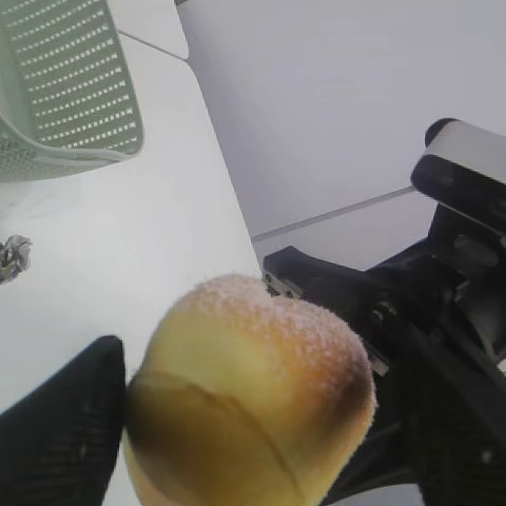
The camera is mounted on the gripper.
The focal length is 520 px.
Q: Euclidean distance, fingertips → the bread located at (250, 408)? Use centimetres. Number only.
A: 2.1
